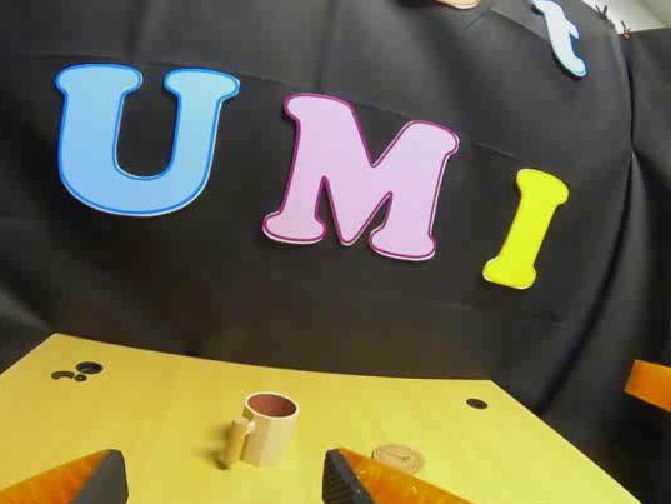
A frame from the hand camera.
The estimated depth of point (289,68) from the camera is 65.8 centimeters.
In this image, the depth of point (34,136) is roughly 55.7 centimeters.
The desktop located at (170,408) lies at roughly 55.4 centimeters from the camera.
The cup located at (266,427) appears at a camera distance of 47.1 centimeters.
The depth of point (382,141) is 71.7 centimeters.
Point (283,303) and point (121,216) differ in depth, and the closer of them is point (121,216).
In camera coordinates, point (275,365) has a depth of 80.1 centimeters.
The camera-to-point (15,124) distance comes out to 53.7 centimeters.
